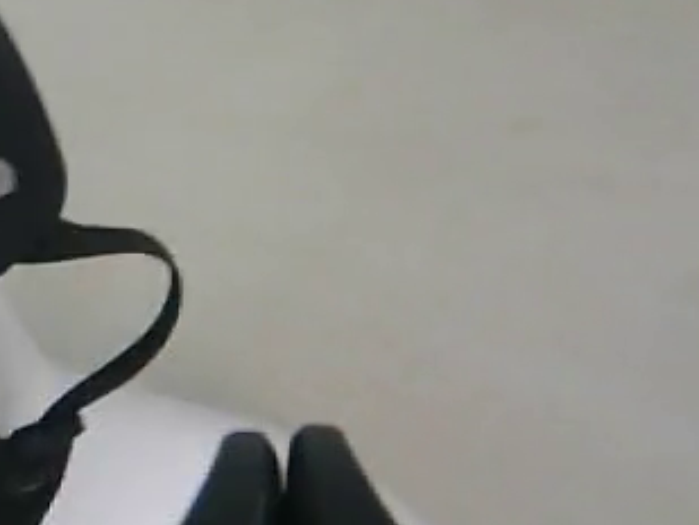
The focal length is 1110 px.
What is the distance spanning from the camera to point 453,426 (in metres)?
0.466

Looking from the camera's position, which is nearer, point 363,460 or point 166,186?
point 363,460

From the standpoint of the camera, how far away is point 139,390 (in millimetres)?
599

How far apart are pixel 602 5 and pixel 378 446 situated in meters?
0.233

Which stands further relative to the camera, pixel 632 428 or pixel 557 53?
pixel 557 53

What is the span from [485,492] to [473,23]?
257 millimetres

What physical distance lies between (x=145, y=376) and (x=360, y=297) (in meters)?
0.140

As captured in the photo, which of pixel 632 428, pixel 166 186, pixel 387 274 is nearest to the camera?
pixel 632 428

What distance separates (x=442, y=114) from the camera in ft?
1.849

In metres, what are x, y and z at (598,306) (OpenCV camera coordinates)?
(0.099, 0.017, 0.453)

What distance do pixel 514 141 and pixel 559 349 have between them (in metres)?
0.115

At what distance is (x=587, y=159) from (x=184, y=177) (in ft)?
0.898

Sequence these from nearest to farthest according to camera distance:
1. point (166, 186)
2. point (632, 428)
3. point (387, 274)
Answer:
point (632, 428), point (387, 274), point (166, 186)

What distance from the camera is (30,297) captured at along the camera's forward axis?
0.712 metres

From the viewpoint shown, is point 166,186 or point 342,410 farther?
point 166,186

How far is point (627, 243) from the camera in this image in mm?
460

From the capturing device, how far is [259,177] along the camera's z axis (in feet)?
2.066

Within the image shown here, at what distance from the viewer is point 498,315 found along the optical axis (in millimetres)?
481

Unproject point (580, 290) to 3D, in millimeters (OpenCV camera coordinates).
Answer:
(94, 11, 462)

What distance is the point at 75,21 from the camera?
87.7 cm

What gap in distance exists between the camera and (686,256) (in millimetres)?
440

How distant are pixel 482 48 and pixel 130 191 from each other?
10.05 inches

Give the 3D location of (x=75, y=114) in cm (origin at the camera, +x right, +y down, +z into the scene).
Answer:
(-20.0, -10.8, 80.1)
